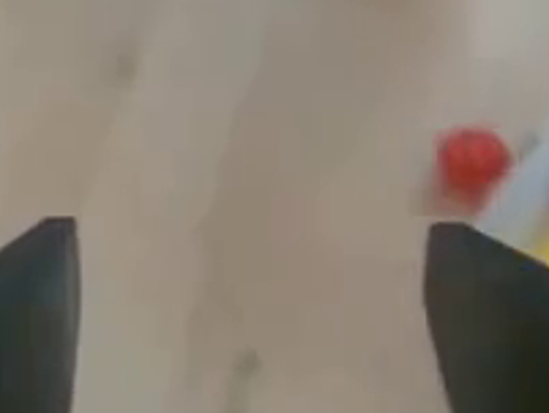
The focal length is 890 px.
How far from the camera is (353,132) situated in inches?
14.00

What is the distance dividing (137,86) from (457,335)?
27.9 cm

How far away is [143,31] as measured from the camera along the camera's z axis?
0.381 metres

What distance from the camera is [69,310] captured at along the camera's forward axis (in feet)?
0.331

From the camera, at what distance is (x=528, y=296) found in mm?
87

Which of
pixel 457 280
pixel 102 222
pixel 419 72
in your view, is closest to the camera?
pixel 457 280

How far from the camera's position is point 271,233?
1.057 ft

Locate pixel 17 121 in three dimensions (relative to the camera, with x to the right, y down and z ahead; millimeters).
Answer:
(-102, -34, 342)

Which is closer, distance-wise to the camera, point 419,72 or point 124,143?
point 124,143

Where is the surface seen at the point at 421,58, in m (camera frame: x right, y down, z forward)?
(0.062, -0.064, 0.387)

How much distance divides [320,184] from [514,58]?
0.380ft

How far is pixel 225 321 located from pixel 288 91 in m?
0.112

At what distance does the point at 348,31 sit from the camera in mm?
395

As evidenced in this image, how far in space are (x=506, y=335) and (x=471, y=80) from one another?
12.01 inches

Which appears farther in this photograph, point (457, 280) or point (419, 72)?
point (419, 72)

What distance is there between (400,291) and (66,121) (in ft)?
0.468

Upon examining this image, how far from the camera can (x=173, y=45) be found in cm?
37.8

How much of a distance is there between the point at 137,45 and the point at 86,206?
0.295 feet

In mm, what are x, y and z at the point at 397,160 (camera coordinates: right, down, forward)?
(46, -19, 350)

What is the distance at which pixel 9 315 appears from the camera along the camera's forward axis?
0.248 ft

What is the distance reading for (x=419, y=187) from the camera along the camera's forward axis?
34.2 centimetres

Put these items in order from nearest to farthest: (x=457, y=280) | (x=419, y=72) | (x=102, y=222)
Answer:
(x=457, y=280) → (x=102, y=222) → (x=419, y=72)

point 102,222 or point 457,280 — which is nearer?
point 457,280
